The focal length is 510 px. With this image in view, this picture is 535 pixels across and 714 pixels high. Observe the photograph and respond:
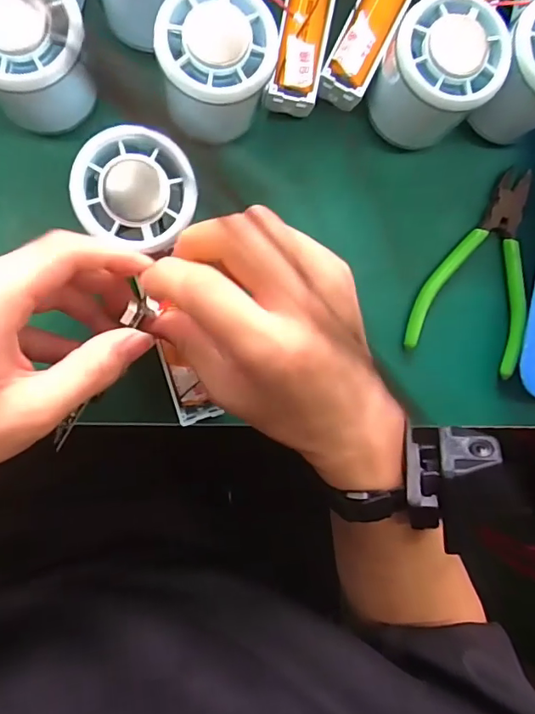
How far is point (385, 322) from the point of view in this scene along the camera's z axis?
323 mm

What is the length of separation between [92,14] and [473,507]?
0.949 m

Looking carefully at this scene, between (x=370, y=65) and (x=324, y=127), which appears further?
(x=324, y=127)

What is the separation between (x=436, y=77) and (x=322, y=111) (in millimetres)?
75

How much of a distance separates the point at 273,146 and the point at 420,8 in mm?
100

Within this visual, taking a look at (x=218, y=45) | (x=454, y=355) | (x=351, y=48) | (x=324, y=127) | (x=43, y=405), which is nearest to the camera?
(x=43, y=405)

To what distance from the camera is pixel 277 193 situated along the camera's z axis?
304 mm

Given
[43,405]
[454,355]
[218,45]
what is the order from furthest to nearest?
1. [454,355]
2. [218,45]
3. [43,405]

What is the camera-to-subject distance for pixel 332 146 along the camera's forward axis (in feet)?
0.999

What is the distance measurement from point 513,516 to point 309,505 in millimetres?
607

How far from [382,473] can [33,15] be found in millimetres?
276

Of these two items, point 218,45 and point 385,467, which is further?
point 385,467

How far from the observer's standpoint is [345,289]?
0.233 metres

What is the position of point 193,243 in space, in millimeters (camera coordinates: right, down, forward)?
(-32, -48, 215)

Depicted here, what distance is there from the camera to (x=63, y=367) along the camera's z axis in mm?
218

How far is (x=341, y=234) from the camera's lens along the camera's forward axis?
1.018ft

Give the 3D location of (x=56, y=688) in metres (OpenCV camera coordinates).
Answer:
(-0.107, 0.167, 0.259)

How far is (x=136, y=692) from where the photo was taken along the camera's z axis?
260mm

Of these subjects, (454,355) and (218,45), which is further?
(454,355)

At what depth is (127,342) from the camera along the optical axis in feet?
0.764

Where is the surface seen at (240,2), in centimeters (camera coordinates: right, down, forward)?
(-1.3, -16.7, 23.6)

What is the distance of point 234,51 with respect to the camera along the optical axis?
0.236m

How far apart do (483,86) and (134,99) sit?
0.188 m
